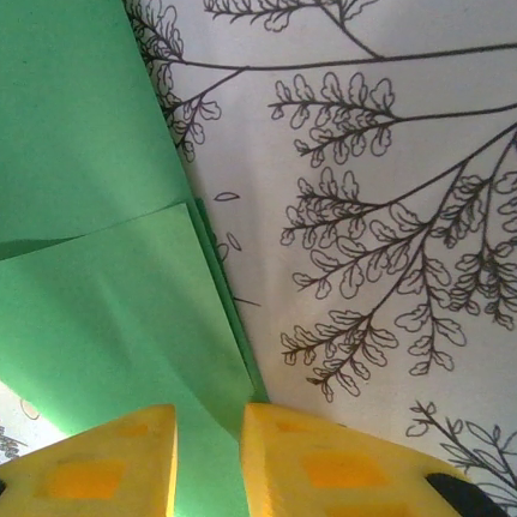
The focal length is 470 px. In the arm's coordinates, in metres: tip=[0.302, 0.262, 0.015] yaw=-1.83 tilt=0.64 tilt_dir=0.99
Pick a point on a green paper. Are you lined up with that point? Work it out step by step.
Green paper: at (113, 314)
Where the gripper would land, going straight down: (216, 424)
Error right in the image ≈ -0.025 m
Error up in the image ≈ 0.019 m
Image right, in the arm's axes = (cos(yaw), sin(yaw)) = (cos(-1.83), sin(-1.83)) = (-0.256, -0.967)
Image up, in the arm's axes = (-sin(yaw), cos(yaw)) = (0.967, -0.256)
Move = error right × image right + error up × image up = -0.025 × (-0.256, -0.967) + 0.019 × (0.967, -0.256) = (0.025, 0.019) m
Target = tip + move = (0.302, 0.262) + (0.025, 0.019) = (0.327, 0.281) m
Distance to move = √(0.025² + 0.019²) = 0.031 m
Lined up (within 0.02 m)? 0.031 ≥ 0.02, so no
